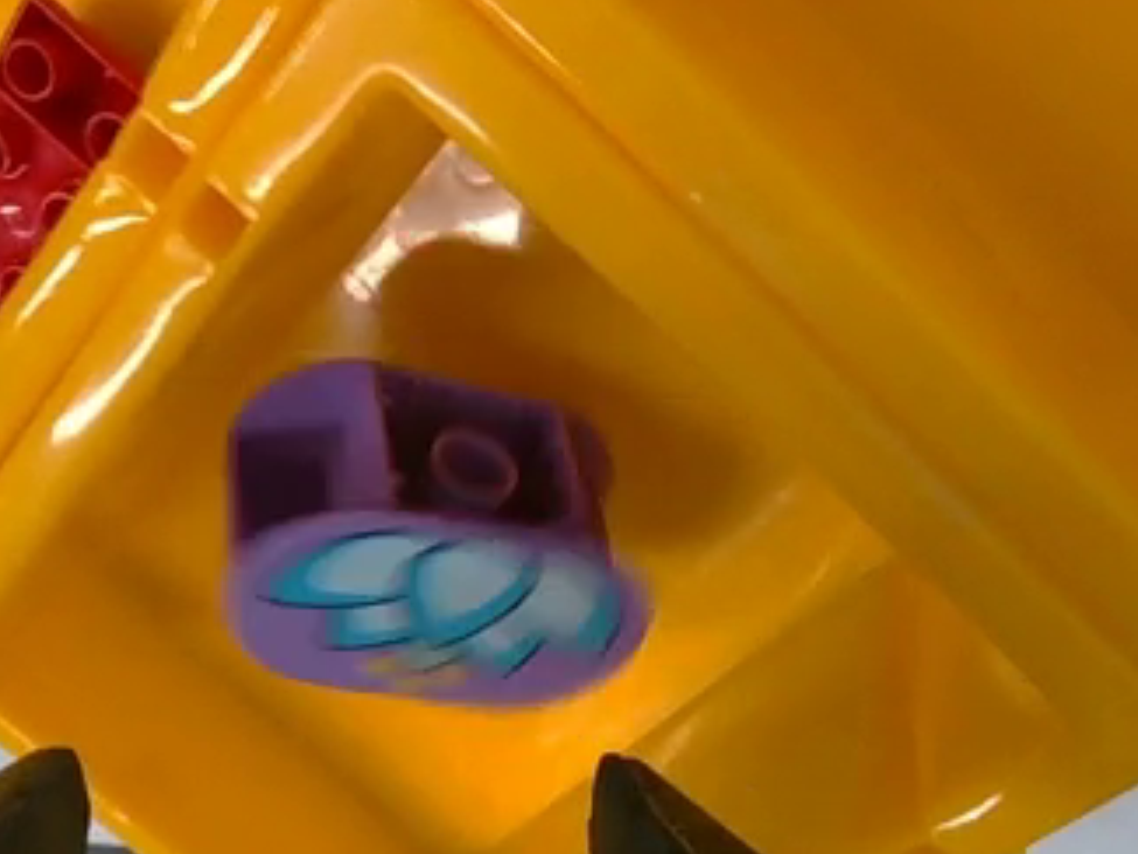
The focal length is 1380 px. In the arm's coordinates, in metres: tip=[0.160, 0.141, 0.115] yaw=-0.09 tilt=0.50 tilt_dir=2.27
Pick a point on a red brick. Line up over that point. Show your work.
Red brick: pixel (8, 173)
Where the gripper would land: (480, 574)
Gap right in the picture ≈ -0.088 m
Gap up in the picture ≈ 0.042 m
Picture right, in the arm's axes = (cos(yaw), sin(yaw)) = (cos(-0.09), sin(-0.09)) = (0.996, -0.090)
Picture up, in the arm's axes = (-sin(yaw), cos(yaw)) = (0.090, 0.996)
Move = gap right * picture right + gap up * picture up = -0.088 * (0.996, -0.090) + 0.042 * (0.090, 0.996) = (-0.084, 0.050) m
Goal = tip + move = (0.160, 0.141) + (-0.084, 0.050) = (0.076, 0.191) m
Length of the move = sqrt((-0.084)^2 + 0.050^2) = 0.098 m
Lined up to begin with (within 0.02 m)? 0.098 >= 0.02, so no
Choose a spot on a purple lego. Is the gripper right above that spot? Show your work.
Purple lego: pixel (432, 526)
Where the gripper would land: (480, 574)
Gap right in the picture ≈ -0.006 m
Gap up in the picture ≈ 0.008 m
Picture right, in the arm's axes = (cos(yaw), sin(yaw)) = (cos(-0.09), sin(-0.09)) = (0.996, -0.090)
Picture up, in the arm's axes = (-sin(yaw), cos(yaw)) = (0.090, 0.996)
Move = gap right * picture right + gap up * picture up = -0.006 * (0.996, -0.090) + 0.008 * (0.090, 0.996) = (-0.005, 0.009) m
Goal = tip + move = (0.160, 0.141) + (-0.005, 0.009) = (0.155, 0.150) m
Length of the move = sqrt((-0.005)^2 + 0.009^2) = 0.010 m
Lined up (within 0.02 m)? 0.010 < 0.02, so yes
